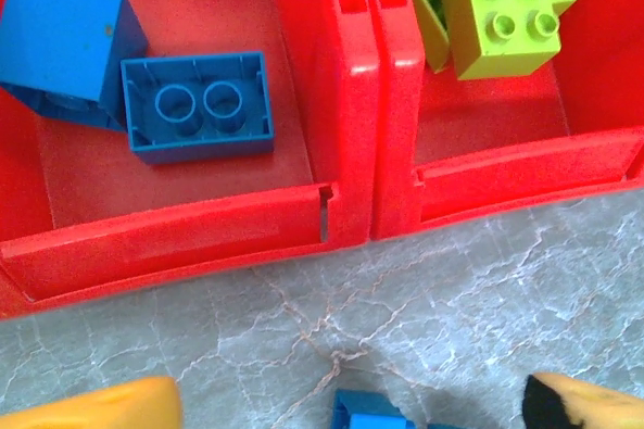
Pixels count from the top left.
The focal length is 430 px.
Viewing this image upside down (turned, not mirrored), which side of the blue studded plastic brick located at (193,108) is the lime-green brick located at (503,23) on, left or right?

Left

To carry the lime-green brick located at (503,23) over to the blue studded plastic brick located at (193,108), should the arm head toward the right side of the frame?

No

